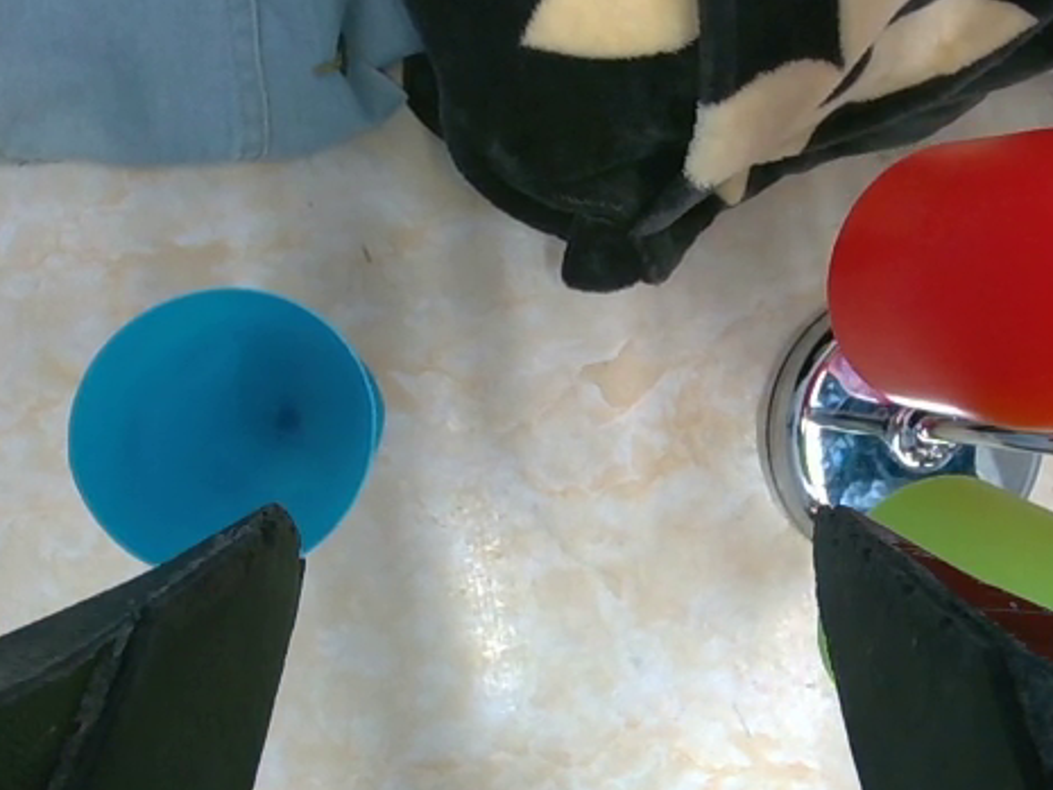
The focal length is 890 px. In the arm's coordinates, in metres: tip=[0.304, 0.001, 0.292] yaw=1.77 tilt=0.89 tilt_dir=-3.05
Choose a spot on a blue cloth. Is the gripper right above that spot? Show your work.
Blue cloth: pixel (14, 19)
Spot straight below the gripper: (487, 464)
Gap right in the picture ≈ -0.187 m
Gap up in the picture ≈ 0.179 m
Picture right, in the arm's axes = (cos(yaw), sin(yaw)) = (cos(1.77), sin(1.77)) = (-0.198, 0.980)
Picture up, in the arm's axes = (-sin(yaw), cos(yaw)) = (-0.980, -0.198)
Move = gap right × picture right + gap up × picture up = -0.187 × (-0.198, 0.980) + 0.179 × (-0.980, -0.198) = (-0.138, -0.219) m
New position = tip + move = (0.304, 0.001) + (-0.138, -0.219) = (0.166, -0.218) m
Distance to move = √((-0.138)² + (-0.219)²) = 0.259 m
Lined up (within 0.02 m)? 0.259 ≥ 0.02, so no
